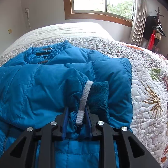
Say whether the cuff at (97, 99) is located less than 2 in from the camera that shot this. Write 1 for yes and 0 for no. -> 0
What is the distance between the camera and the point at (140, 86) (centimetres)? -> I'd say 17.3 cm.
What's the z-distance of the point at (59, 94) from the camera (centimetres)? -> Its depth is about 10.7 cm.
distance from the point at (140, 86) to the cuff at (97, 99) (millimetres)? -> About 147 mm.
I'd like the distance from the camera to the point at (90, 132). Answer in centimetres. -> 6.5 cm.
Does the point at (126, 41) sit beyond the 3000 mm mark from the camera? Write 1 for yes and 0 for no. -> 0
